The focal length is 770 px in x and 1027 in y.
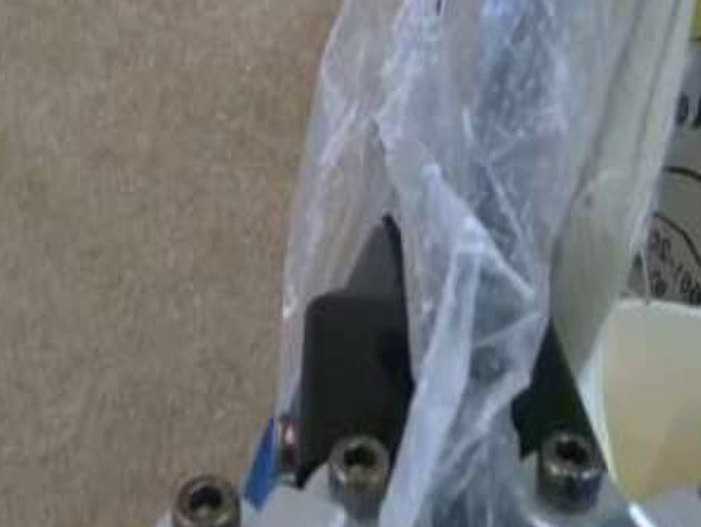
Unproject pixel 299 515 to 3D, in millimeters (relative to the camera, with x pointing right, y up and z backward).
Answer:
(-6, -21, -86)

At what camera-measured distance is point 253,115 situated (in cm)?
48.9

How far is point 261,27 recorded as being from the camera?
0.52 meters

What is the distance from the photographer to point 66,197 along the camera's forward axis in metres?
0.45

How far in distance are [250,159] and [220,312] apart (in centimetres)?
8.1

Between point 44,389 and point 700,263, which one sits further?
point 44,389

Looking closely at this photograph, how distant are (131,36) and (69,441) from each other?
0.21 meters

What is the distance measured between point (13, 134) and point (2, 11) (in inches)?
2.94

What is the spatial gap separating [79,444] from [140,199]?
0.12 metres

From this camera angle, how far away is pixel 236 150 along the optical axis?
1.564ft

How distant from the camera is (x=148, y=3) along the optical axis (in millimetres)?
511

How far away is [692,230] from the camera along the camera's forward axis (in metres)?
0.23

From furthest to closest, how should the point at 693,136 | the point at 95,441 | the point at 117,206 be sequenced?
1. the point at 117,206
2. the point at 95,441
3. the point at 693,136

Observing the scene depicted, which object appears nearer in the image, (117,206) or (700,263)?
(700,263)

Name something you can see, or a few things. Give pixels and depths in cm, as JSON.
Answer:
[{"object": "blue-white carton", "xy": [690, 408], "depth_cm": 20.6}]

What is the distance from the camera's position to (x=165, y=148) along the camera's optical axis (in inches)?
18.52

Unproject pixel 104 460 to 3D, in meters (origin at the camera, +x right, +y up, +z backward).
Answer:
(-0.128, -0.077, -0.397)

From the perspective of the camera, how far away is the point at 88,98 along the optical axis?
47.6 centimetres
